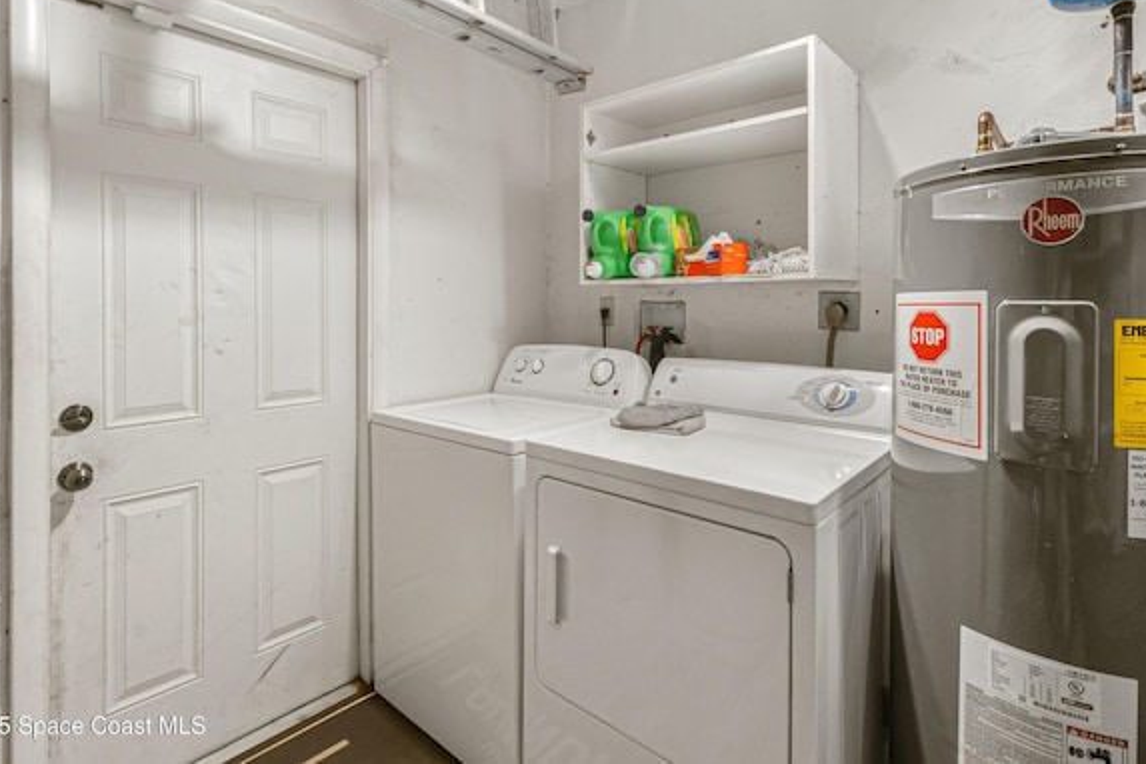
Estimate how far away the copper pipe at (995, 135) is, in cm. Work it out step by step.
Opposite edges: (986, 111), (986, 152)
Real size ~ 8.6 cm
Size in pixels = 152 - 111 = 41 px
Focal length ~ 570 px
Depth = focal length * real size / size in pixels = 570 * 8.6 / 41 = 119.6 cm
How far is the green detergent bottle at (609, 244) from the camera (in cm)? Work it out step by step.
Opposite edges: (608, 209), (608, 280)
Real size ~ 24.7 cm
Size in pixels = 280 - 209 = 71 px
Depth = focal length * real size / size in pixels = 570 * 24.7 / 71 = 198.3 cm
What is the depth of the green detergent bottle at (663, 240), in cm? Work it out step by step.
Opposite edges: (667, 205), (667, 276)
Real size ~ 24.1 cm
Size in pixels = 276 - 205 = 71 px
Depth = focal length * real size / size in pixels = 570 * 24.1 / 71 = 193.5 cm
